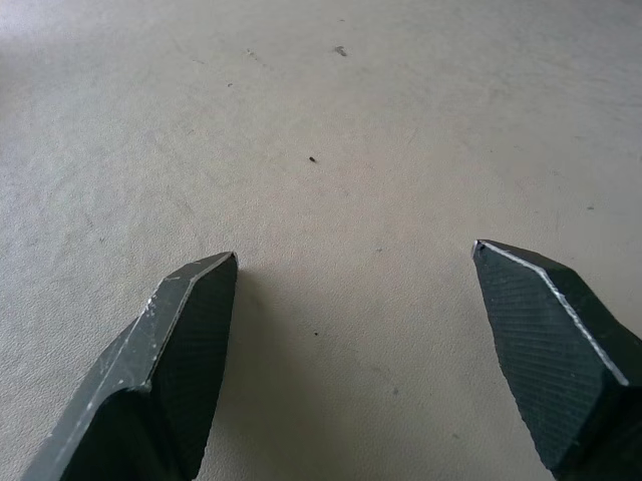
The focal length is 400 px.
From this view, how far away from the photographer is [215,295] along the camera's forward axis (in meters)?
0.082

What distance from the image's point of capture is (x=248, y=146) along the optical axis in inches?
5.28

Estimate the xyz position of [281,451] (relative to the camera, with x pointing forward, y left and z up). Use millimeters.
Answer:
(82, 8, -44)

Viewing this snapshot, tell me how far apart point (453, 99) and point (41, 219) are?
15.0 centimetres

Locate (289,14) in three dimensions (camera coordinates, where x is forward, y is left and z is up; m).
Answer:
(0.179, 0.014, 0.103)

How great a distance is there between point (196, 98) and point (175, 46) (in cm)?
3.5

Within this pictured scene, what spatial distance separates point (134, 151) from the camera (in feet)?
0.420

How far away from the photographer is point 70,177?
12.0 centimetres

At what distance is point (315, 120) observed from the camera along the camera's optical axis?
0.473ft

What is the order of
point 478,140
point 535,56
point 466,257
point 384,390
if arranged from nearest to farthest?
point 384,390 → point 466,257 → point 478,140 → point 535,56

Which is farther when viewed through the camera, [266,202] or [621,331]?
[266,202]

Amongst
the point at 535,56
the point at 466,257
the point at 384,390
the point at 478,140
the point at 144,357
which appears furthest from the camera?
the point at 535,56

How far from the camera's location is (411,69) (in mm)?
167

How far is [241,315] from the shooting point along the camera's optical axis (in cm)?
10.0

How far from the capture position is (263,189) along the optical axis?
12.4 cm

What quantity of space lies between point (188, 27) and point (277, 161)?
0.087 meters

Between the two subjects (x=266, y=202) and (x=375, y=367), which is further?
(x=266, y=202)

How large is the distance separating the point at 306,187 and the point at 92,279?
0.065 meters

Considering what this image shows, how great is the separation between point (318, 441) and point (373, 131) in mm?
104

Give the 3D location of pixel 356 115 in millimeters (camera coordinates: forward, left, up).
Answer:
(148, -13, 47)

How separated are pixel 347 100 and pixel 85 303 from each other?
4.41 inches

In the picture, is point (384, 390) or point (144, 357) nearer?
point (144, 357)

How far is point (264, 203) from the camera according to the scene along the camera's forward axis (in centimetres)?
12.1
